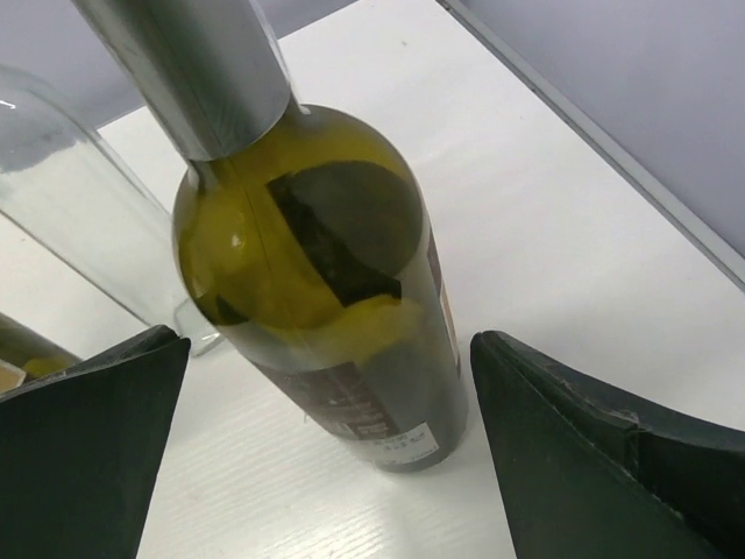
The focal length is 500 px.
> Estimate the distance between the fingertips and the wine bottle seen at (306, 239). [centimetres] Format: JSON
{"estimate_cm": 4.2}
